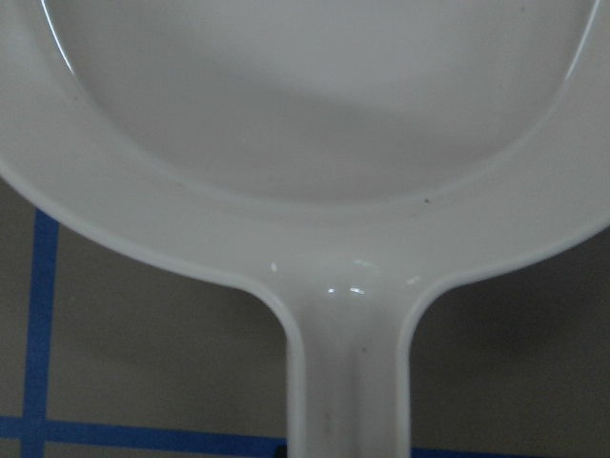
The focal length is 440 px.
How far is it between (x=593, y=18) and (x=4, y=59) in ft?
0.646

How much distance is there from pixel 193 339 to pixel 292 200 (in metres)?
0.079

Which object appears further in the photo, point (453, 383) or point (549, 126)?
point (453, 383)

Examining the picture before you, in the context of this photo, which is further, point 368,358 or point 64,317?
point 64,317

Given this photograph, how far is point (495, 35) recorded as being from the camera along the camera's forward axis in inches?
6.47

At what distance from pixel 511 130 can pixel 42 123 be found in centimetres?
15.7

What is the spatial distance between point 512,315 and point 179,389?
152 mm

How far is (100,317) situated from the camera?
190 millimetres

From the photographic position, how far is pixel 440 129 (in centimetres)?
16.6

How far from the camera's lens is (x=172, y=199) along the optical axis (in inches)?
5.56

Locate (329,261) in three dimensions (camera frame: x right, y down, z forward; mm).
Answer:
(7, 9, 132)

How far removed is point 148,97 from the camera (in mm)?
155

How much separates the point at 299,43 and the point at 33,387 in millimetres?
180

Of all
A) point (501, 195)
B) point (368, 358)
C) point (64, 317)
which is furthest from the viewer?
point (64, 317)

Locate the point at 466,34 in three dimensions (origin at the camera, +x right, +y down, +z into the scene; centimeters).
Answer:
(6.0, -7.3, 16.4)

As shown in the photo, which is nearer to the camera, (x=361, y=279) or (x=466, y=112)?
(x=361, y=279)

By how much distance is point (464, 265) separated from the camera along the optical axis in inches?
4.71

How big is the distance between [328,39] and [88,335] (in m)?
0.156

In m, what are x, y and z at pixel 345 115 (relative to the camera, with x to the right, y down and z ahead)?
(0.015, -0.043, 0.163)

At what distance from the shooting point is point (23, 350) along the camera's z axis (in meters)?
0.190

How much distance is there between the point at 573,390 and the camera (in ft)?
0.671

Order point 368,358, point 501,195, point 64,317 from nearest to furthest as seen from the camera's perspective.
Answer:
point 368,358
point 501,195
point 64,317

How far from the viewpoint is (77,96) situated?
0.146 m
